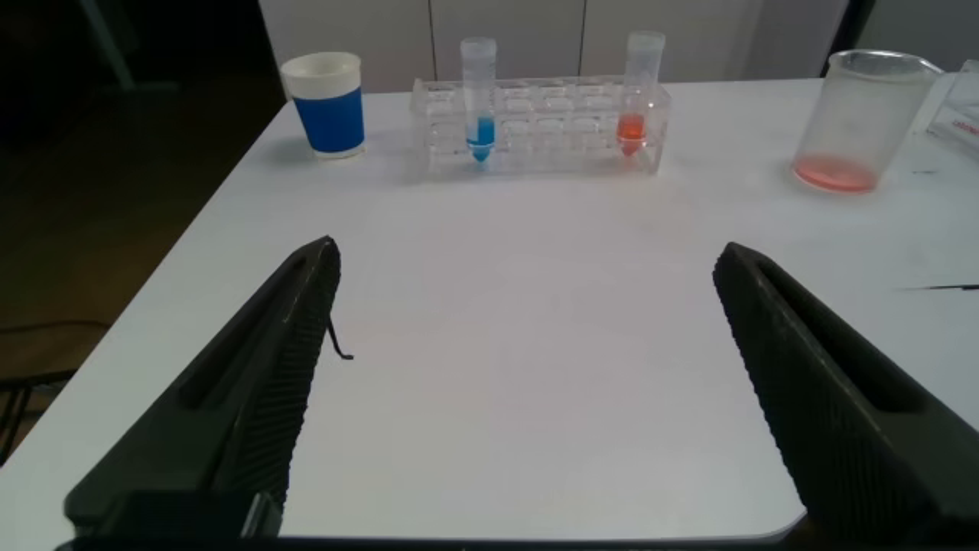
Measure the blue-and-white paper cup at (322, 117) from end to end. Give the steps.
True size ≈ 10.7 cm
Endpoints: (319, 52), (325, 156)
Size in pixels = √((325 - 319)² + (156 - 52)²) = 104 px
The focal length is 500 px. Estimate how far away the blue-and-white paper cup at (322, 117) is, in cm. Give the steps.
Distance from the camera = focal length · true size / size in pixels = 500 · 10.7 / 104 = 51.4 cm
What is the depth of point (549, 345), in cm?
32.2
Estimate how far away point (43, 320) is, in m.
1.44
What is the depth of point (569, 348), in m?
0.32
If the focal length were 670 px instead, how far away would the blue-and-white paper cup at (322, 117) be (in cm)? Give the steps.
Distance from the camera = focal length · true size / size in pixels = 670 · 10.7 / 104 = 68.9 cm
